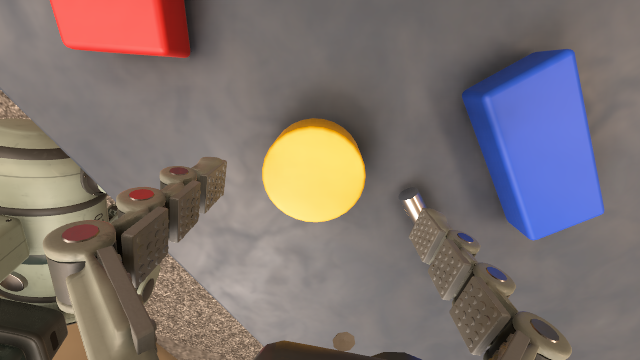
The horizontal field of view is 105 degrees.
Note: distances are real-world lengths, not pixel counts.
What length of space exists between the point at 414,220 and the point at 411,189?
0.02 metres

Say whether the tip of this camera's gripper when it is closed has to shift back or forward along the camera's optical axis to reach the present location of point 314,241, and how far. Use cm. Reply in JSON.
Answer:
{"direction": "forward", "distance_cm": 7.4}

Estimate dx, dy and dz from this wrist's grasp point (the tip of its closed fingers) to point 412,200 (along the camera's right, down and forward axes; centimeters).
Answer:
(6.7, 0.3, 3.7)

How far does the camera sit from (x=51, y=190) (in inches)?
20.61

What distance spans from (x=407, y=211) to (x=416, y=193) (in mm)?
17

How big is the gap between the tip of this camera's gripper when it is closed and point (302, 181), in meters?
0.03

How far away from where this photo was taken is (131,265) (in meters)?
0.08

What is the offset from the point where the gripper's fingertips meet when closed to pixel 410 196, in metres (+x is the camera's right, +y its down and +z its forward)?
(0.067, 0.000, 0.039)

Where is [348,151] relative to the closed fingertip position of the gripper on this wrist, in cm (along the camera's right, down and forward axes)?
(1.6, -3.0, 0.9)

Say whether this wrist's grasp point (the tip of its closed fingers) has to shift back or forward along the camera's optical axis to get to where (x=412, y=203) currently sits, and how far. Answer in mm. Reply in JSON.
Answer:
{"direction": "forward", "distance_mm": 38}

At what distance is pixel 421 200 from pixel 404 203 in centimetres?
1.3

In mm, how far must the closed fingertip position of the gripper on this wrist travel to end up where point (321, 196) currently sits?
22

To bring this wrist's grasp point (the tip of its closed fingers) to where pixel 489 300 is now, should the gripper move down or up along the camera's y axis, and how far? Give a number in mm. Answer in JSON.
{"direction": "down", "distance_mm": 31}

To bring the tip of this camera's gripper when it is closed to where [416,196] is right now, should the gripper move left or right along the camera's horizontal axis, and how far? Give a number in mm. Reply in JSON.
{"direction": "right", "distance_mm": 70}

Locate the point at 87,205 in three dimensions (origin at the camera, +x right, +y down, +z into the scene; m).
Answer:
(-0.545, 0.060, 0.583)

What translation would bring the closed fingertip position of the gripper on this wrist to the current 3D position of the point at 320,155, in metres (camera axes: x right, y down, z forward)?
(-0.001, -0.028, 0.010)

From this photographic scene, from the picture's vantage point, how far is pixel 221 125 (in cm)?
18.4

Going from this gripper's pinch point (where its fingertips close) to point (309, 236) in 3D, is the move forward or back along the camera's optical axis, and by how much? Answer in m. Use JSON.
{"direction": "forward", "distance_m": 0.072}

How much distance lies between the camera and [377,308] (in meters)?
0.25

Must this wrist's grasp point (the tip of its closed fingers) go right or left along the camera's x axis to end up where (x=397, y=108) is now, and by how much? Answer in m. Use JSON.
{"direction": "right", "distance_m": 0.053}
